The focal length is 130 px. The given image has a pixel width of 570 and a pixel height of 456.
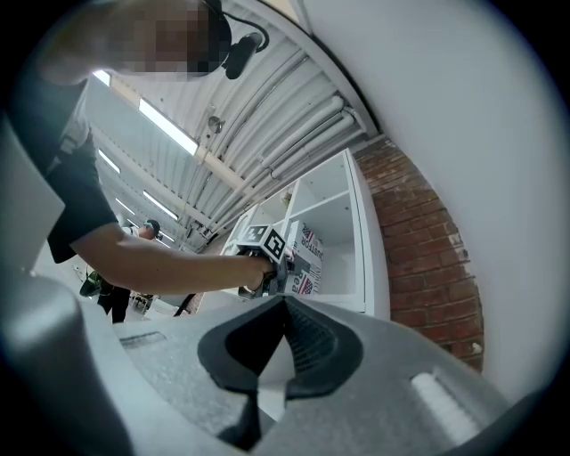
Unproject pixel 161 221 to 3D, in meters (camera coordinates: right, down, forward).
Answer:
(-4.793, -0.174, 4.104)

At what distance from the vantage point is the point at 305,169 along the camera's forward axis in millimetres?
1406

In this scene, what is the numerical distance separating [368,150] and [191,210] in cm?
401.8

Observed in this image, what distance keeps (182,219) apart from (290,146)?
4.399 meters

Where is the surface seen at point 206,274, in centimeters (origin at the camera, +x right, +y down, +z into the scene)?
(-13.2, 8.1, 19.7)

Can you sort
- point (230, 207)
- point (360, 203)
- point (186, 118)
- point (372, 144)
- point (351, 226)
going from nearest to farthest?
point (360, 203), point (351, 226), point (372, 144), point (186, 118), point (230, 207)

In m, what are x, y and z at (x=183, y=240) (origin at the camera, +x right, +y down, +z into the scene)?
(-4.148, 0.578, 4.700)

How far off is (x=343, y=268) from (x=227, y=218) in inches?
98.73

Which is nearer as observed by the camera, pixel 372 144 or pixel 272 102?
pixel 372 144

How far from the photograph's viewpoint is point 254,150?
5.587 feet

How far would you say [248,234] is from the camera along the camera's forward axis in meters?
0.285

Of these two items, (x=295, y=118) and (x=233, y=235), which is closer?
(x=233, y=235)

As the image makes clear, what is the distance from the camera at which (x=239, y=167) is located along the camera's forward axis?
1.984 meters

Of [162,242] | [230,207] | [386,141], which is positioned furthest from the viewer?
[162,242]

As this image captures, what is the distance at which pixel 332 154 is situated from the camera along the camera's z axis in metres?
1.207

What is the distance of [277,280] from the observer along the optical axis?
0.282 m

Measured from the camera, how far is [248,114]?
131.4cm

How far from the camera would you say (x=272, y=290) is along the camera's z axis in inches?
10.85

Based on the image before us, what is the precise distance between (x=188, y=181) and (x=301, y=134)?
2.631 m

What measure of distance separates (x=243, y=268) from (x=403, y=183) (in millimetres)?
868

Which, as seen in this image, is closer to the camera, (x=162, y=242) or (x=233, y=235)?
(x=233, y=235)

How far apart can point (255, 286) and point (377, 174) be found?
968mm

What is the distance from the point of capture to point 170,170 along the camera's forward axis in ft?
7.440
